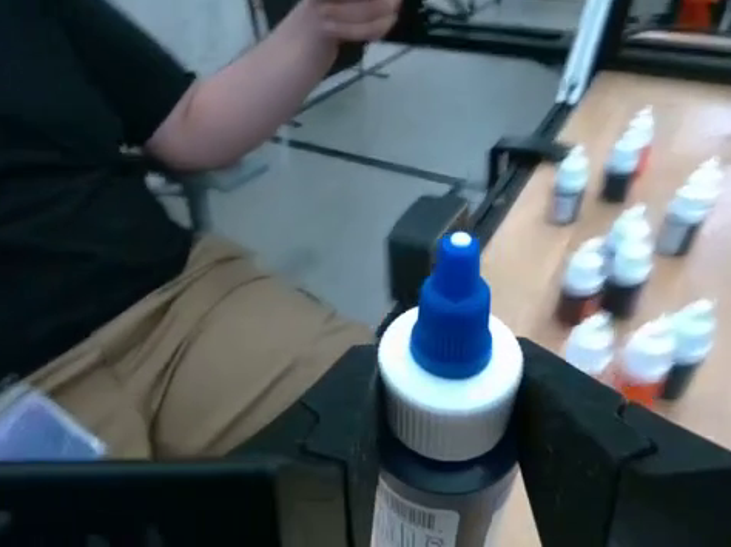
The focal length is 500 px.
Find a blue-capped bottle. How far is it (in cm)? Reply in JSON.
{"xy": [449, 347], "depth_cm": 8.5}
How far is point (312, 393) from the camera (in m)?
0.078
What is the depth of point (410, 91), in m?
2.700
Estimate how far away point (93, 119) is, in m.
0.463
